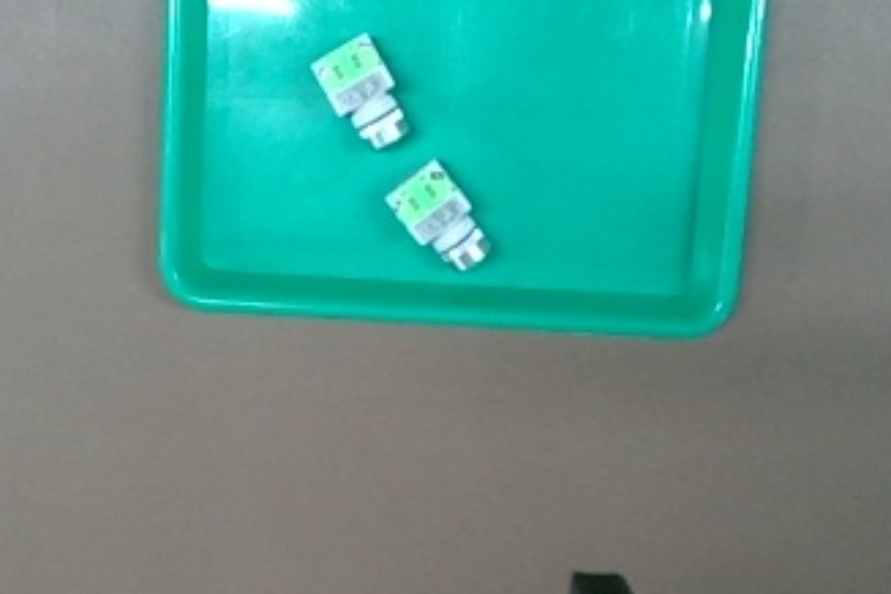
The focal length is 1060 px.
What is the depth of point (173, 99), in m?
0.613
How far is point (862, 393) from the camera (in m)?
0.640
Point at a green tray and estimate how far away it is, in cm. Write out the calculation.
Position in the image: (568, 31)
Endpoints: (164, 93), (752, 115)
Size in pixels = sqrt((752 - 164)^2 + (115 - 93)^2) = 588 px
Real size ≈ 33.6 cm
Distance from the camera = focal length * real size / size in pixels = 1060 * 33.6 / 588 = 60.6 cm
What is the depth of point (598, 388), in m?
0.648
